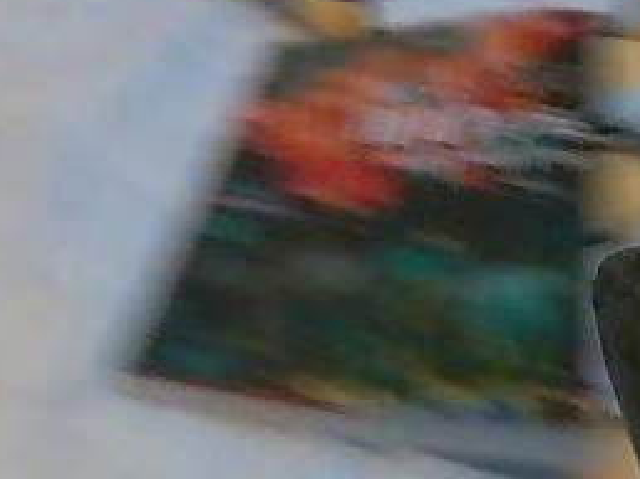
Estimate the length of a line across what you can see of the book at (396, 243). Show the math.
True span: about 13.1 cm
Opposite edges: (182, 248), (586, 239)
Span in the image = sqrt((586 - 182)^2 + (248 - 239)^2) = 404 px
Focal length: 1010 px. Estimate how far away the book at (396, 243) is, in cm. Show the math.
Depth = focal length * true span / span in the image = 1010 * 13.1 / 404 = 32.8 cm
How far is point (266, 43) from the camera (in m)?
0.47
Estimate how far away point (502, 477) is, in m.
0.28
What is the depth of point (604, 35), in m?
0.39
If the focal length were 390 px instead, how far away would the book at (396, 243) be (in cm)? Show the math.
Depth = focal length * true span / span in the image = 390 * 13.1 / 404 = 12.6 cm
